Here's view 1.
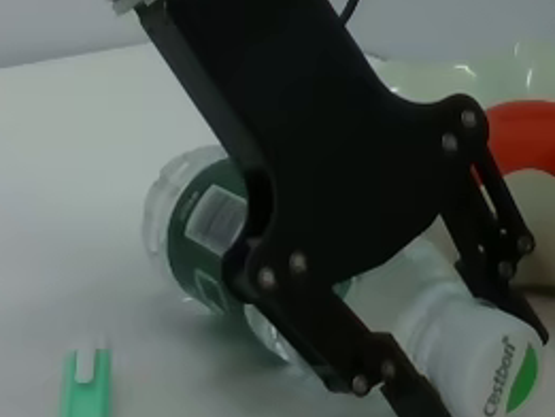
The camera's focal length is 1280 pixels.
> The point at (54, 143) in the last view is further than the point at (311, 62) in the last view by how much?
Roughly 37.8 centimetres farther from the camera.
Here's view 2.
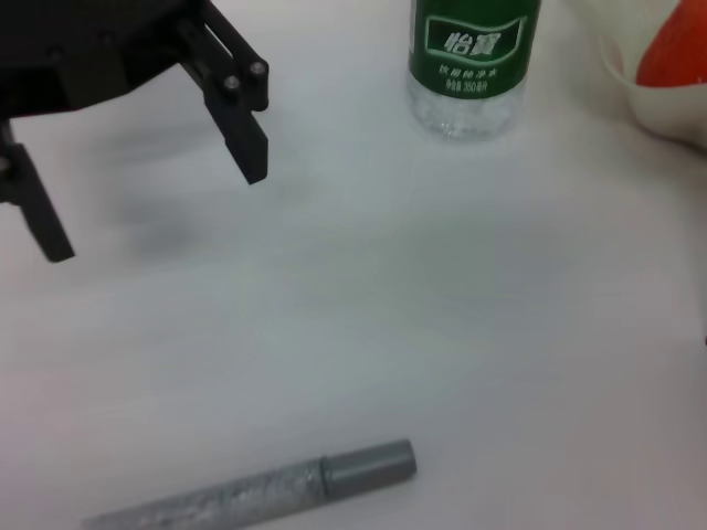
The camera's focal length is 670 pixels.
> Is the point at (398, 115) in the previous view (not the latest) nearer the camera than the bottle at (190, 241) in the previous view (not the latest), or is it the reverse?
The point at (398, 115) in the previous view (not the latest) is nearer the lens.
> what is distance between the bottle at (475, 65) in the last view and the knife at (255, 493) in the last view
Roughly 20.3 centimetres in a straight line.
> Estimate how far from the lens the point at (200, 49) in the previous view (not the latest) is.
The camera is 32.1 centimetres from the point at (200, 49) in the previous view (not the latest).
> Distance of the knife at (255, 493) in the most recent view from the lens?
Depth: 22.5 centimetres.
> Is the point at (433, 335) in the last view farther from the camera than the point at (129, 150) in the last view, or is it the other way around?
The point at (129, 150) in the last view, I'd say.
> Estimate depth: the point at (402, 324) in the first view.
Estimated at 38.7 centimetres.
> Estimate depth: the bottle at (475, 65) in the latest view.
The camera is 30.3 centimetres from the bottle at (475, 65) in the latest view.
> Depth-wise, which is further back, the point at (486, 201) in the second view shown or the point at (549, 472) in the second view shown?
the point at (486, 201) in the second view shown
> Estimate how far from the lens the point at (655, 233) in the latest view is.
I'd say 30.5 centimetres.
